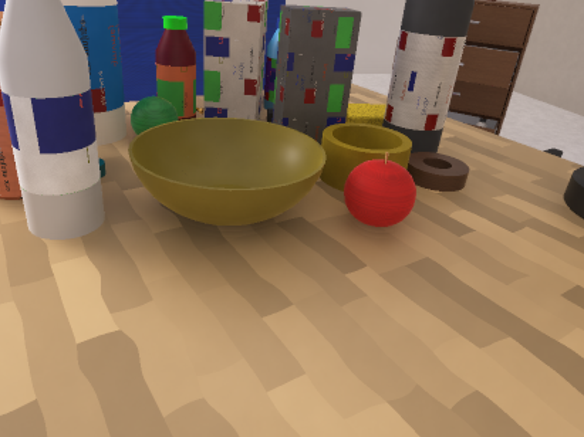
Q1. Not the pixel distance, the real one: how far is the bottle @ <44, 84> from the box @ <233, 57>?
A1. 0.277 metres

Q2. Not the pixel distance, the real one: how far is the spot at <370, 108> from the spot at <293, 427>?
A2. 0.511 metres

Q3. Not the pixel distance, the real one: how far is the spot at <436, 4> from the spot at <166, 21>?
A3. 0.319 metres

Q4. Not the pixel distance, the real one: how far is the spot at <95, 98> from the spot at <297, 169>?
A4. 0.252 metres

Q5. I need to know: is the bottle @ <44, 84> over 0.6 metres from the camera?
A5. no

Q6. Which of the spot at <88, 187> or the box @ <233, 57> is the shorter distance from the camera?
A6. the spot at <88, 187>

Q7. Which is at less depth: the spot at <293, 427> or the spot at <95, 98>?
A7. the spot at <293, 427>

